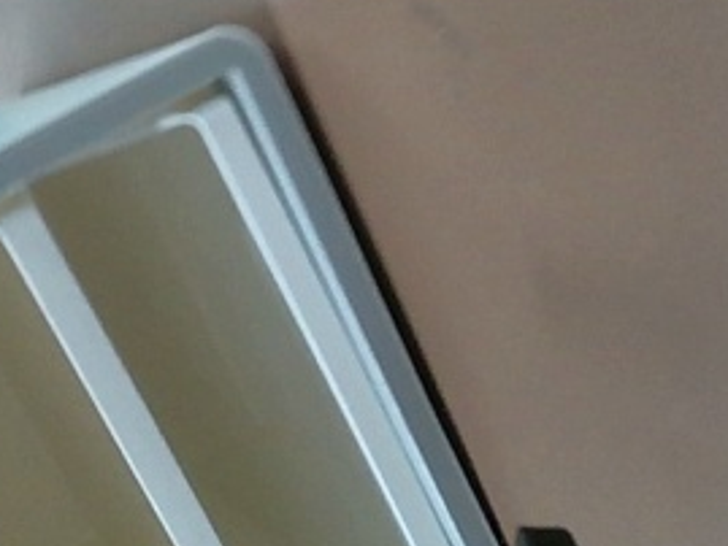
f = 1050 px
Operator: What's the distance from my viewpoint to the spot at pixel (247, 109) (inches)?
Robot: 12.1 inches.
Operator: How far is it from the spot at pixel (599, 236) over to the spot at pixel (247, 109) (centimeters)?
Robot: Roughly 12.0 centimeters.
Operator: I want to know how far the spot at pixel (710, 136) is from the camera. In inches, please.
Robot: It's 7.6 inches away.
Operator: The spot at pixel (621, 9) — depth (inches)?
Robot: The camera is 7.6 inches from the spot at pixel (621, 9).
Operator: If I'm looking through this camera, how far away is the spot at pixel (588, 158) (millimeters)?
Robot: Close to 223 millimeters.
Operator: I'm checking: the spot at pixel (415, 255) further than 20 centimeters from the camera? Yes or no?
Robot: yes
